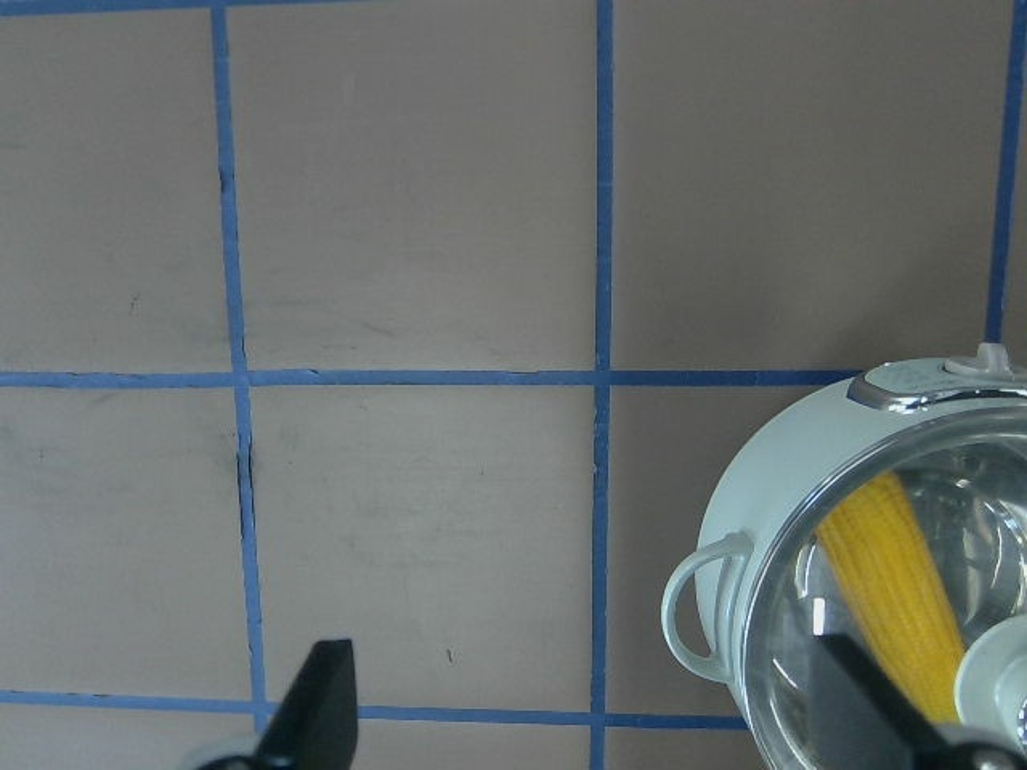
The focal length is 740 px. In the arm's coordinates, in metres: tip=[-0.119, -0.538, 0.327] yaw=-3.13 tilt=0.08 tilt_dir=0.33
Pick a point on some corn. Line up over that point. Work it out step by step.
Corn: pixel (872, 538)
Going straight down, the gripper lands at: (576, 411)
Offset right in the picture ≈ 0.152 m
Offset up in the picture ≈ -0.051 m
Picture right, in the arm's axes = (cos(yaw), sin(yaw)) = (cos(-3.13), sin(-3.13)) = (-1.000, -0.012)
Picture up, in the arm's axes = (-sin(yaw), cos(yaw)) = (0.012, -1.000)
Move = offset right * picture right + offset up * picture up = 0.152 * (-1.000, -0.012) + (-0.051) * (0.012, -1.000) = (-0.153, 0.049) m
Goal = tip + move = (-0.119, -0.538) + (-0.153, 0.049) = (-0.272, -0.489) m
Length of the move = sqrt((-0.153)^2 + 0.049^2) = 0.161 m
Lined up before the move (within 0.02 m)? 0.161 >= 0.02, so no
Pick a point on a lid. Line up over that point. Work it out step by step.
Lid: pixel (901, 557)
Going straight down, the gripper lands at: (576, 411)
Offset right in the picture ≈ 0.168 m
Offset up in the picture ≈ -0.061 m
Picture right, in the arm's axes = (cos(yaw), sin(yaw)) = (cos(-3.13), sin(-3.13)) = (-1.000, -0.012)
Picture up, in the arm's axes = (-sin(yaw), cos(yaw)) = (0.012, -1.000)
Move = offset right * picture right + offset up * picture up = 0.168 * (-1.000, -0.012) + (-0.061) * (0.012, -1.000) = (-0.169, 0.059) m
Goal = tip + move = (-0.119, -0.538) + (-0.169, 0.059) = (-0.288, -0.479) m
Length of the move = sqrt((-0.169)^2 + 0.059^2) = 0.179 m
Lined up before the move (within 0.02 m)? 0.179 >= 0.02, so no
